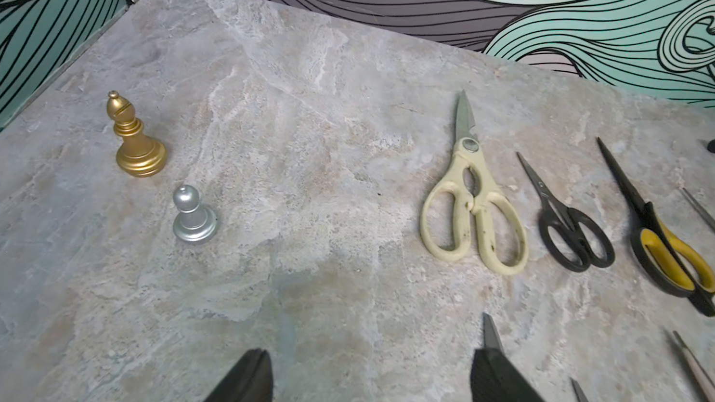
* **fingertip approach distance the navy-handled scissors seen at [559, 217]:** 6.9 inches
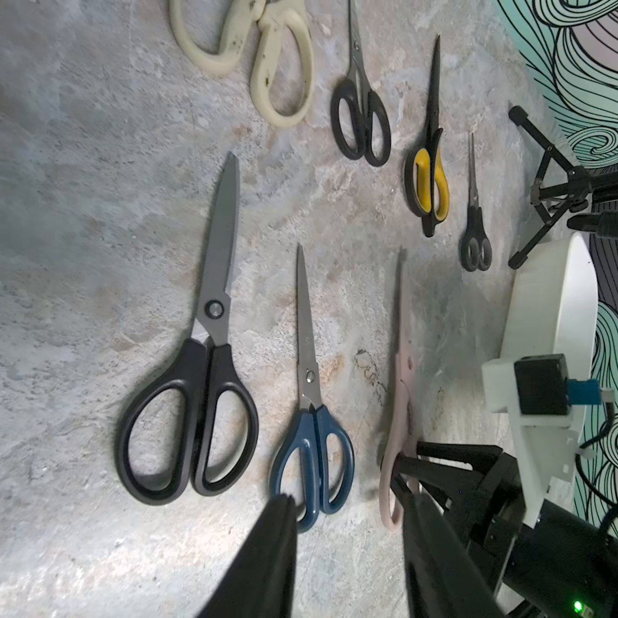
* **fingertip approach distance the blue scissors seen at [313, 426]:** 4.3 inches
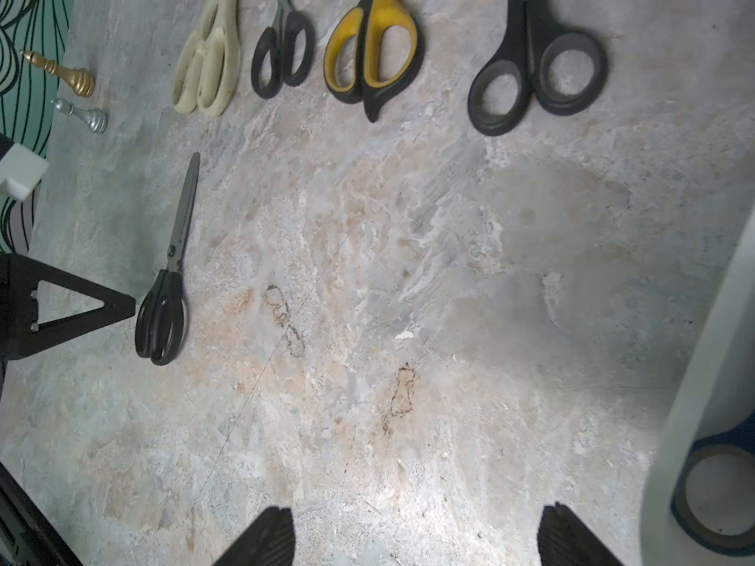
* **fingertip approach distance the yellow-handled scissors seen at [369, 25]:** 7.8 inches
